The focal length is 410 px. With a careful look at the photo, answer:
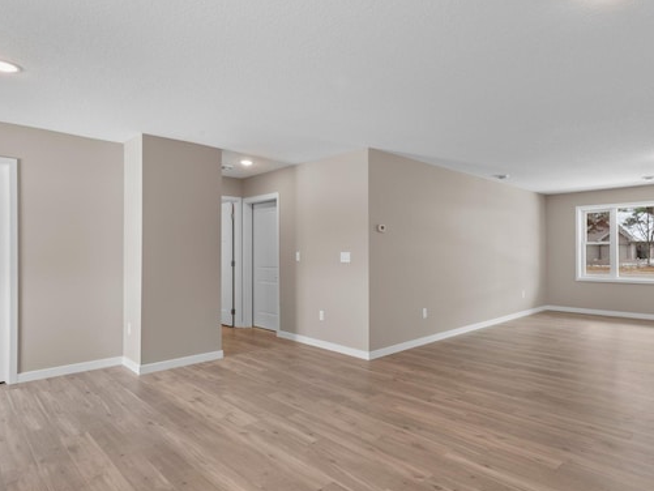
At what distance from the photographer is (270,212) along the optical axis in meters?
6.53

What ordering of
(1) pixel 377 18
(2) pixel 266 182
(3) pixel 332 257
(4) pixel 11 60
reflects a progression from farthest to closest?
(2) pixel 266 182
(3) pixel 332 257
(4) pixel 11 60
(1) pixel 377 18

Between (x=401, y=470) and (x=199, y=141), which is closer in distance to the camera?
(x=401, y=470)

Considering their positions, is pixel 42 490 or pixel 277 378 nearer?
pixel 42 490

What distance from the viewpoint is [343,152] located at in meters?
5.04

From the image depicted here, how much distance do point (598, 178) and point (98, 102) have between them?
701cm

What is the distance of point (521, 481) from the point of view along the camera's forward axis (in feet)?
7.00

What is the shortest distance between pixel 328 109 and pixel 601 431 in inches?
128

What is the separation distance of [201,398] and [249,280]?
340 cm

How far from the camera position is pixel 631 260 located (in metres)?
7.39

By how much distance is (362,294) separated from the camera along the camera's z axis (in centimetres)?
482

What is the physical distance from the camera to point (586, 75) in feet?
8.83

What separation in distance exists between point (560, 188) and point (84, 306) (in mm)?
7951

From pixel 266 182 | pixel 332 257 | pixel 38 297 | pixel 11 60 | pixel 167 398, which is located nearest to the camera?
pixel 11 60

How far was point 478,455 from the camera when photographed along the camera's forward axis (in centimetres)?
244

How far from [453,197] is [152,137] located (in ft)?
13.3

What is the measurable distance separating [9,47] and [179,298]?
268cm

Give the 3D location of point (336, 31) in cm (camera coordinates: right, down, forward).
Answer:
(6, -119, 228)

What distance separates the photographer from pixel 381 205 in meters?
4.93

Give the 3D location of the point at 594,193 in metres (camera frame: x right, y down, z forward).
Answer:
(5.35, -1.03, 7.71)

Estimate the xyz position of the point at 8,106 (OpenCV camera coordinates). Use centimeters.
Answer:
(-266, -117, 369)

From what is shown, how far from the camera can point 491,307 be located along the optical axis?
267 inches
